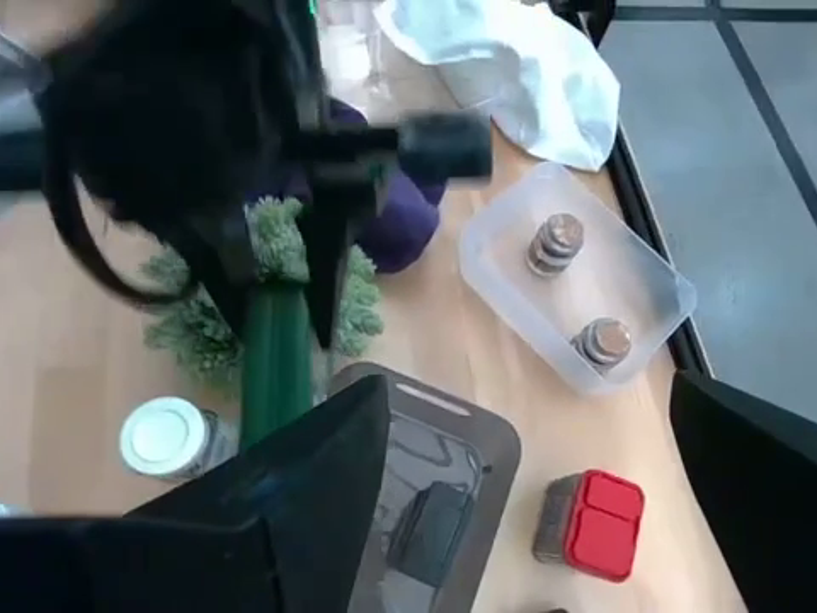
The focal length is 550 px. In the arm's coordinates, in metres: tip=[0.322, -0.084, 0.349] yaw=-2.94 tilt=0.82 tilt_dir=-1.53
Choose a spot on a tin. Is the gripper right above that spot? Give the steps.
Tin: pixel (276, 360)
Going straight down, the gripper lands at: (419, 520)
Gap right in the image ≈ -0.073 m
Gap up in the image ≈ 0.048 m
Image right, in the arm's axes = (cos(yaw), sin(yaw)) = (cos(-2.94), sin(-2.94)) = (-0.980, -0.200)
Image up, in the arm's axes = (-sin(yaw), cos(yaw)) = (0.200, -0.980)
Move = gap right × image right + gap up × image up = -0.073 × (-0.980, -0.200) + 0.048 × (0.200, -0.980) = (0.081, -0.032) m
New position = tip + move = (0.322, -0.084) + (0.081, -0.032) = (0.403, -0.116) m
Length of the move = √(0.081² + (-0.032)²) = 0.087 m
Lined up (within 0.02 m)? 0.087 ≥ 0.02, so no
